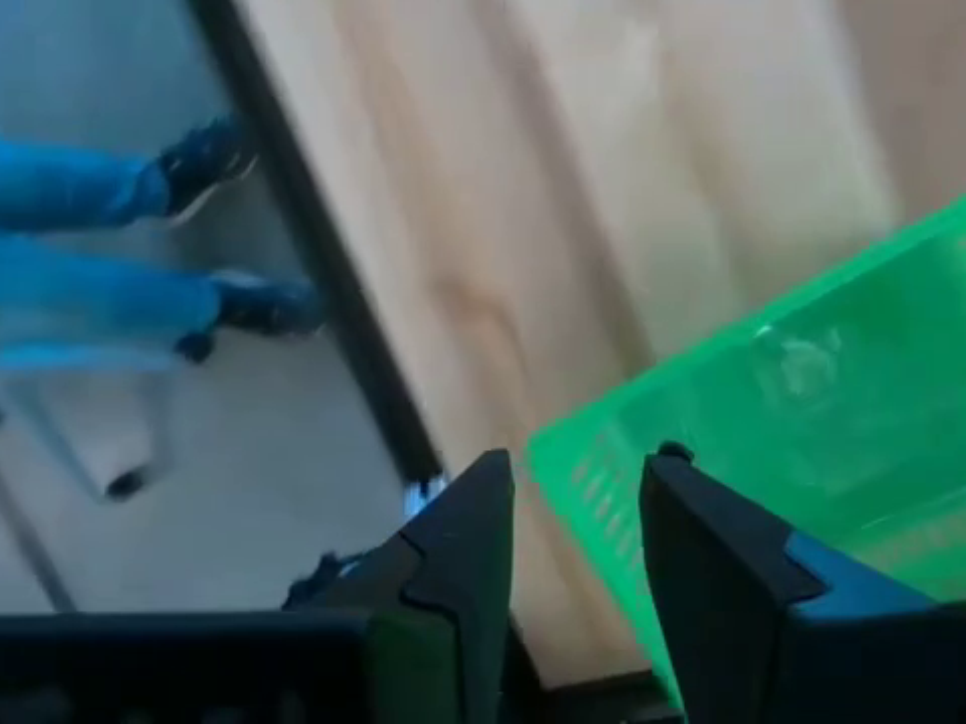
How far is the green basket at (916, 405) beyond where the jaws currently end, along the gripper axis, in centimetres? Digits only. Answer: 10.3
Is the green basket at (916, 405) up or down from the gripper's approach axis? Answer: down
